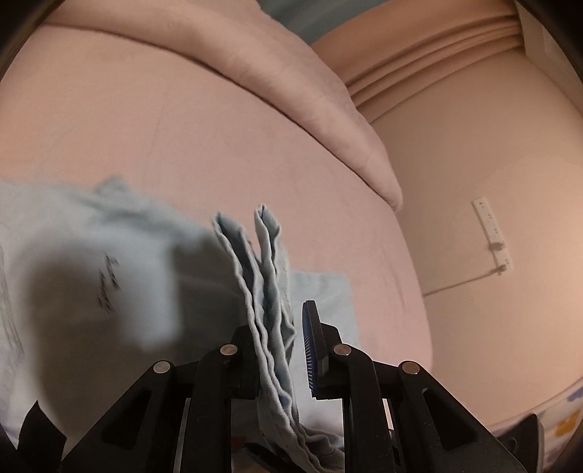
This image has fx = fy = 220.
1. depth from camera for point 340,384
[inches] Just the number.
2.5
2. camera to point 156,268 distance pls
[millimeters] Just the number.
125
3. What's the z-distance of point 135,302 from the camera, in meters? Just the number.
0.106
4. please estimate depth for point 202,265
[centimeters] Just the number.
14.4
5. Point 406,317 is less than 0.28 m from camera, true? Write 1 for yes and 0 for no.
0
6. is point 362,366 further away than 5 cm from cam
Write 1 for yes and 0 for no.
1
